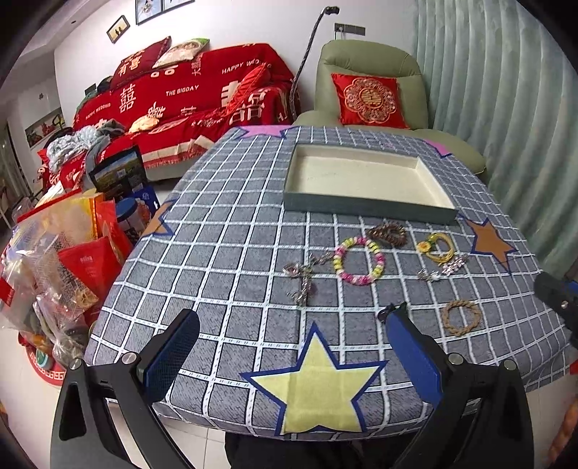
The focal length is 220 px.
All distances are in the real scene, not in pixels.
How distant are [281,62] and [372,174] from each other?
5.061 ft

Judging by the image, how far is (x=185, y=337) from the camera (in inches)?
3.42

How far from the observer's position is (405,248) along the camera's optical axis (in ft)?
0.914

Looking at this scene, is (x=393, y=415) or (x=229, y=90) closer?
(x=393, y=415)

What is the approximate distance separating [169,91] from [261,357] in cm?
201.2

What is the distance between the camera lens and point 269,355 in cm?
19.0

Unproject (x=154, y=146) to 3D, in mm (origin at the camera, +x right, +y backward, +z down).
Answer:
(-848, -1083, -622)

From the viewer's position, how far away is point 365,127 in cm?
101.3

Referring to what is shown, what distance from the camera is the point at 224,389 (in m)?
0.163

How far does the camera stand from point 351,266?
0.261 metres

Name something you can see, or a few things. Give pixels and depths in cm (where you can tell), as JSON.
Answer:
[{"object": "braided rope ring", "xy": [461, 318]}, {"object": "small black clip", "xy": [382, 315]}, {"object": "shallow grey-green tray", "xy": [369, 207], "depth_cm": 31.0}, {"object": "silver chain", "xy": [305, 276]}, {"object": "brown bead bracelet", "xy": [387, 233]}, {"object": "pastel bead bracelet", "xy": [358, 261]}]

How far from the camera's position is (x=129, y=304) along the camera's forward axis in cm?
21.7

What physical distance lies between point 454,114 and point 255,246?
1.481 metres

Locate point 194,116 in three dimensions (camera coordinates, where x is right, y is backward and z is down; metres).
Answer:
(-0.613, -1.132, -0.821)

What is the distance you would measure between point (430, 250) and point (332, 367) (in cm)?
21.4

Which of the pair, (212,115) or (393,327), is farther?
(212,115)

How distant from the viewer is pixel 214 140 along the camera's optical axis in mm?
1051

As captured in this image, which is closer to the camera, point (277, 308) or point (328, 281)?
point (277, 308)
